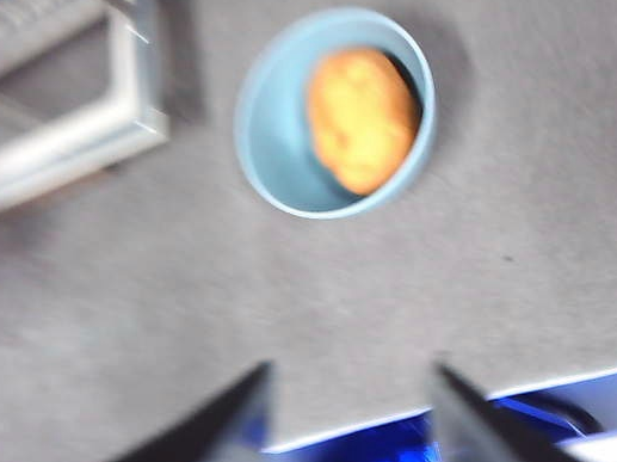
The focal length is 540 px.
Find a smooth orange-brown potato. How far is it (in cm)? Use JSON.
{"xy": [362, 105], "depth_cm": 29.4}
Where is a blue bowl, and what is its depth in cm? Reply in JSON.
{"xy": [282, 167], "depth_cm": 34.7}
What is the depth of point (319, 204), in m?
0.34
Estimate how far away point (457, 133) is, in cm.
33.4
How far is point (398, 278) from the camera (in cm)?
33.8
